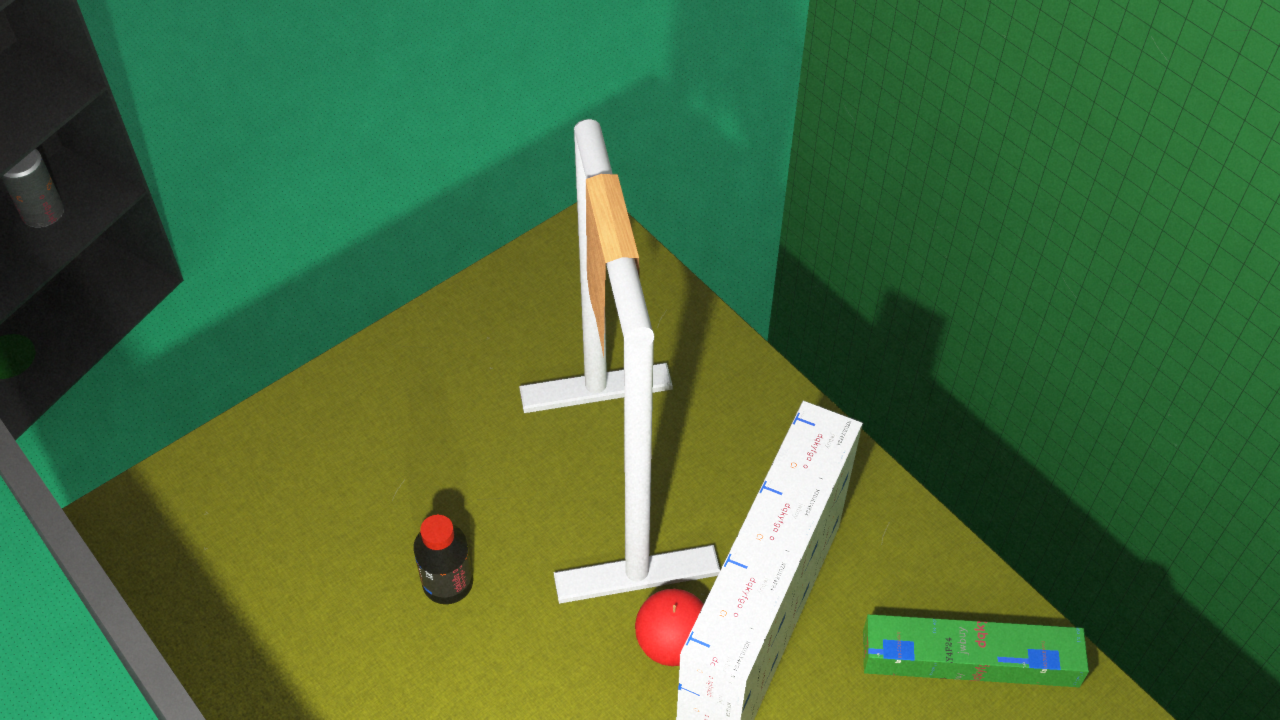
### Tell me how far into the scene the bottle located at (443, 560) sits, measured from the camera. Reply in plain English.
I'd estimate 1.39m.

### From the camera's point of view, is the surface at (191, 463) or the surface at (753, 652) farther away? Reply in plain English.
The surface at (191, 463).

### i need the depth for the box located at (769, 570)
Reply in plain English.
Approximately 1.26m.

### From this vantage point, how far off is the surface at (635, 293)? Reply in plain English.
It's about 1.16m away.

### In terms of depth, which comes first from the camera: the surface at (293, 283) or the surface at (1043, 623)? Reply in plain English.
The surface at (1043, 623), by the look of it.

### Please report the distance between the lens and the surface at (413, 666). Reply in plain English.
It's roughly 1.41m from the lens.

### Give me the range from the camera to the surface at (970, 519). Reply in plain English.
The depth is 2.17m.

